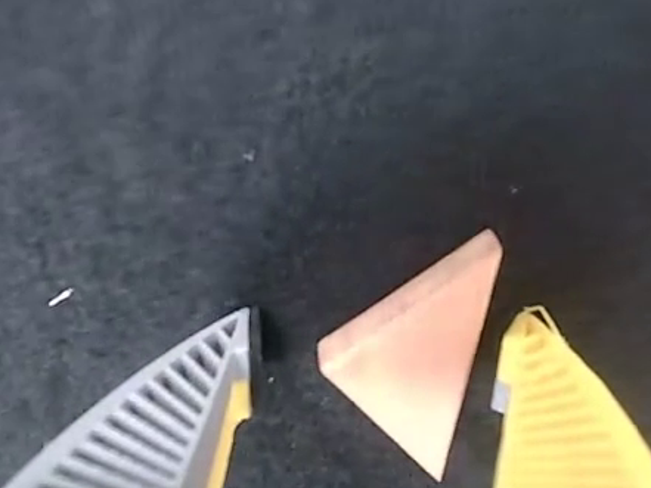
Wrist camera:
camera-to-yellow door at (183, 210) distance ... not in the image
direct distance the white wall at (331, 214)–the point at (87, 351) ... not in this picture
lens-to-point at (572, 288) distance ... 0.108 meters
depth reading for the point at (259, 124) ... 0.093 meters
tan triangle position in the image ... (414, 351)
